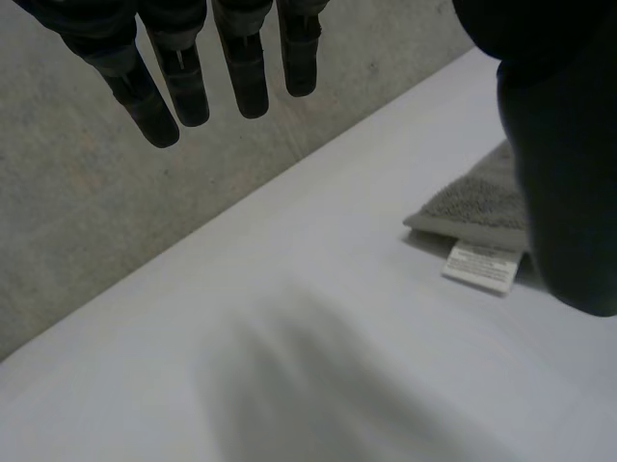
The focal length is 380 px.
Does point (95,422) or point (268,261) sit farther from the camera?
Point (268,261), by depth.
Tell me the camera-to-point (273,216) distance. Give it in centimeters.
Somewhere near 51.2 centimetres.
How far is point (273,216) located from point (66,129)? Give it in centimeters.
They're about 30.0 centimetres apart.
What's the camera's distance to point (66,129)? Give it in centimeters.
50.2 centimetres or so.
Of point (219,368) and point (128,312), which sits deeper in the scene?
Point (128,312).
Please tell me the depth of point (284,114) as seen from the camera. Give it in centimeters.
Maybe 64.2 centimetres.
